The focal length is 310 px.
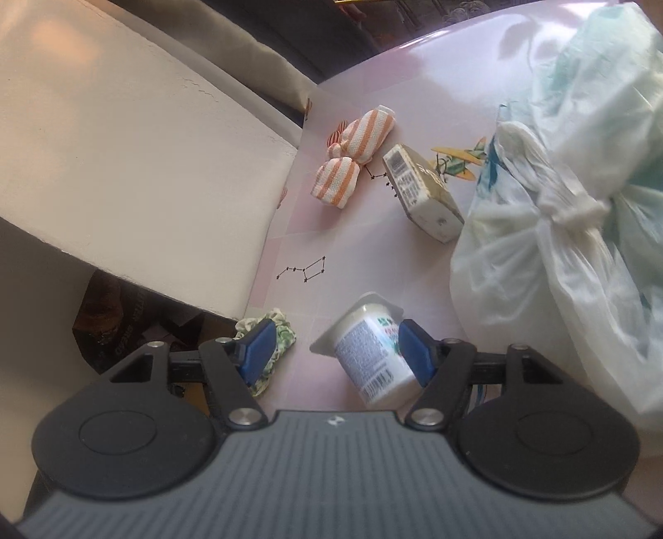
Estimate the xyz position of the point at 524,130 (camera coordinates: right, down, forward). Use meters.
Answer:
(0.101, -0.068, 0.135)

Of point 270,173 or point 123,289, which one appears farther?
point 123,289

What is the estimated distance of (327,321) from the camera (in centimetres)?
29.2

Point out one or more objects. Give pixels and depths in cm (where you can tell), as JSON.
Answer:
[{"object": "cup", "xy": [368, 356], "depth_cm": 17.5}, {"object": "scrunchie", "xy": [281, 331]}]

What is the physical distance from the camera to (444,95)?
0.300m

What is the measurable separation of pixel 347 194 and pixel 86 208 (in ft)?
0.951

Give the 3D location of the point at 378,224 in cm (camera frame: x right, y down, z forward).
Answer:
(4.1, -3.1, 29.9)

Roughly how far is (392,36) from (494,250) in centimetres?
140.8

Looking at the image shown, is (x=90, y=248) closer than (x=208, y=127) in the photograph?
Yes

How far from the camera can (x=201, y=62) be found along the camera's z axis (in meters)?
0.350

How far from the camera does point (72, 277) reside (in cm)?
56.2

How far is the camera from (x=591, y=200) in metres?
0.094

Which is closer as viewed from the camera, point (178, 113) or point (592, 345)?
point (592, 345)

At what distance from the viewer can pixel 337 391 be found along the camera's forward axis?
0.814 feet

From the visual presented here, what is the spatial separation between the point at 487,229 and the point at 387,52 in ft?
1.299

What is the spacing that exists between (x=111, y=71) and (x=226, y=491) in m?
0.425

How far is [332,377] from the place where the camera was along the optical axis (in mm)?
258

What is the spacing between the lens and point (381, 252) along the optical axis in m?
0.284
